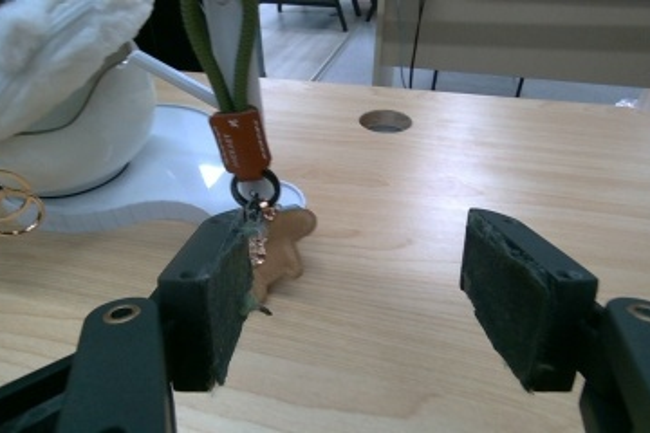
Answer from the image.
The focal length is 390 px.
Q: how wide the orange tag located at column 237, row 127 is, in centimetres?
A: 2.2 centimetres
